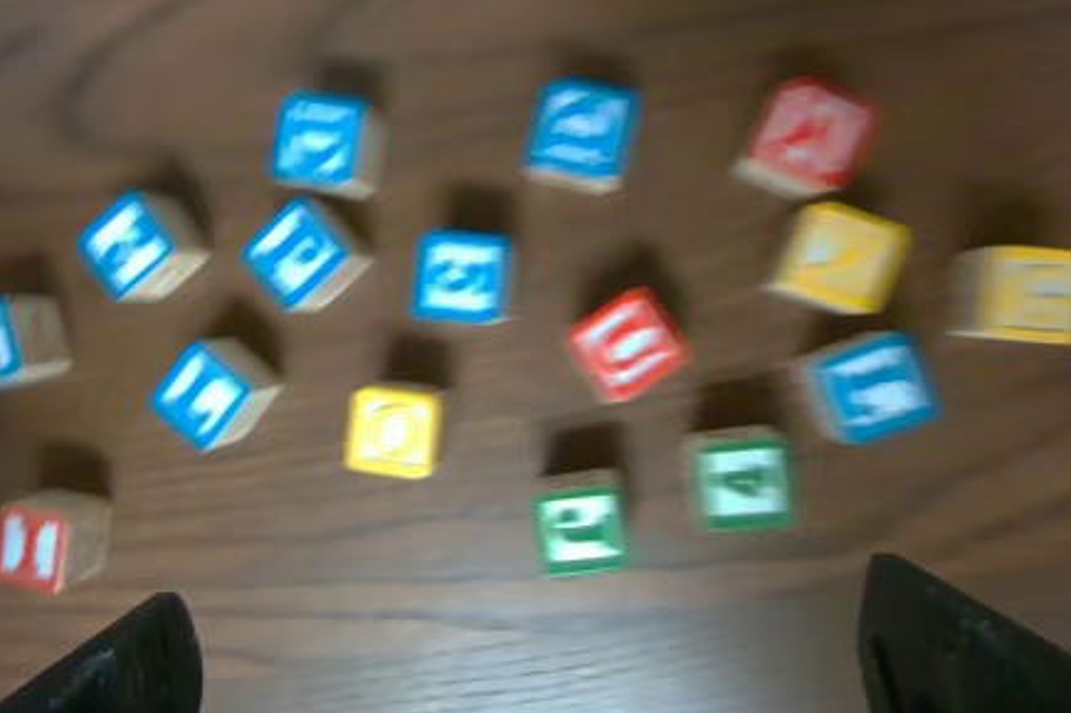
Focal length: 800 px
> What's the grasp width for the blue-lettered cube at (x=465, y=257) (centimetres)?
It's about 3.4cm across.
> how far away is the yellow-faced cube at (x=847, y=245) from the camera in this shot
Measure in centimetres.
Approximately 26.8cm.
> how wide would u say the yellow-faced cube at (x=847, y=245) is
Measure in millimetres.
It's about 36mm across.
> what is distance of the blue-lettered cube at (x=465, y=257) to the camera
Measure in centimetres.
Approximately 28.5cm.
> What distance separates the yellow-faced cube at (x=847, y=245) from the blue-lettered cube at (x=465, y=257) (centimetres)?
~13.0cm
